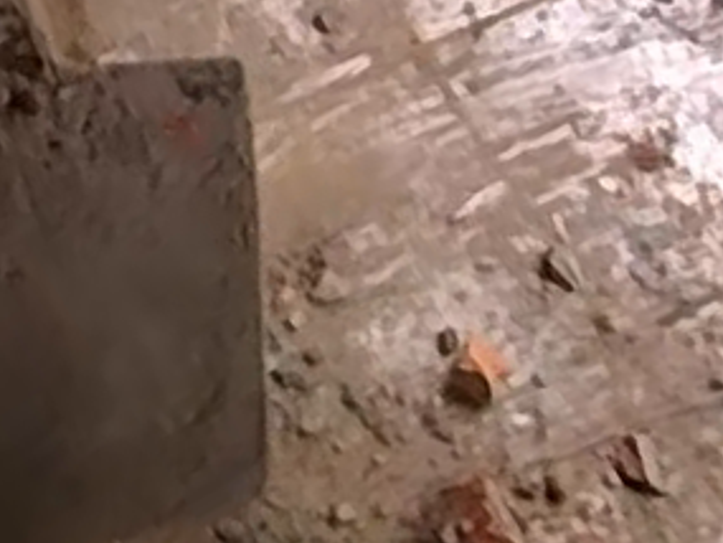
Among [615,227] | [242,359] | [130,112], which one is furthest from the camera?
[615,227]

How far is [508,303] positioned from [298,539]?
25.2 centimetres

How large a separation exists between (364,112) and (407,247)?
130 millimetres

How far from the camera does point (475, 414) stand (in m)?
1.124

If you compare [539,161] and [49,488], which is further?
[539,161]

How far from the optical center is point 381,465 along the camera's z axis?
1097 mm

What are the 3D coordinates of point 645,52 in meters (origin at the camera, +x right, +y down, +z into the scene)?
(0.232, -0.180, 1.281)

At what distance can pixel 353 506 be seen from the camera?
3.528 ft

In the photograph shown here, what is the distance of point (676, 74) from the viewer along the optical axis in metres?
1.273

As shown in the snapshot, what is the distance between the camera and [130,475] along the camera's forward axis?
0.557 meters

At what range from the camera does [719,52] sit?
1.289 metres

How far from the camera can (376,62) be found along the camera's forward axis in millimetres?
1251

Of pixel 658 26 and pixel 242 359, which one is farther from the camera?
pixel 658 26

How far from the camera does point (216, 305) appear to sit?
507 mm

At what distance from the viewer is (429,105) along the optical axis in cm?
123.7

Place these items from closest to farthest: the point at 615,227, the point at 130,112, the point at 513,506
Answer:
the point at 130,112 < the point at 513,506 < the point at 615,227

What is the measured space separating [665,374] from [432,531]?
0.717ft

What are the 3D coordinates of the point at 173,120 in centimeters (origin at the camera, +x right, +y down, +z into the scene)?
(-5.7, -4.6, 45.7)

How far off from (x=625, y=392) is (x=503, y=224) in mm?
162

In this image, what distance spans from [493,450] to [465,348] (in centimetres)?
8.2

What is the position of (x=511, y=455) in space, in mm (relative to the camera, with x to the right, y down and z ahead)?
(107, 133, 1111)

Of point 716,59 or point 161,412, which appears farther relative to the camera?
point 716,59

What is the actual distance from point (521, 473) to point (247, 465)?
22.15 inches
